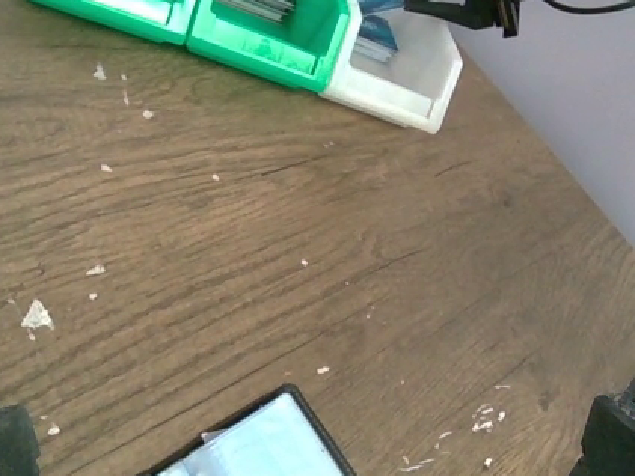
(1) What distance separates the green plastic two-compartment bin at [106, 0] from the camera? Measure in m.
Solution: About 0.40 meters from the camera.
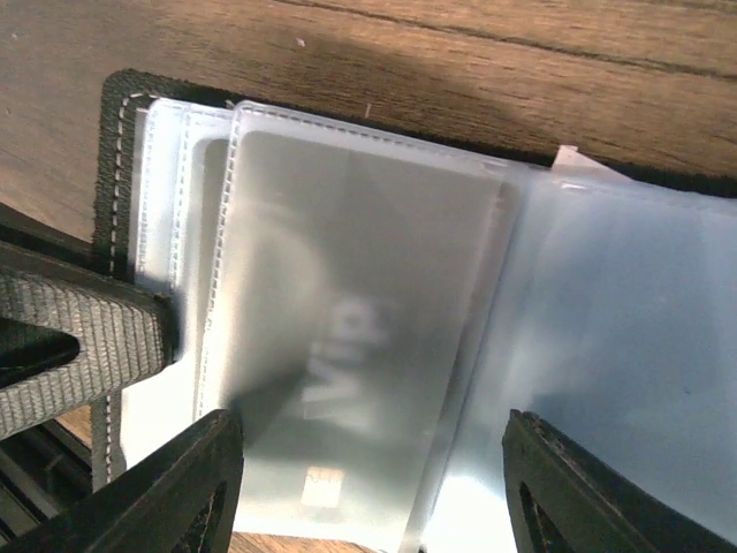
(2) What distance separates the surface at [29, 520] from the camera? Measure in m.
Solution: About 0.22 meters from the camera.
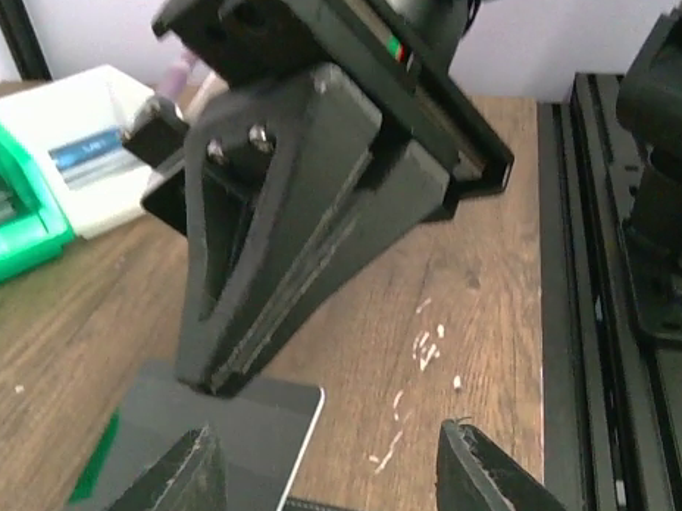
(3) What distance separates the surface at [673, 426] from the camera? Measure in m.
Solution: About 0.30 meters from the camera.
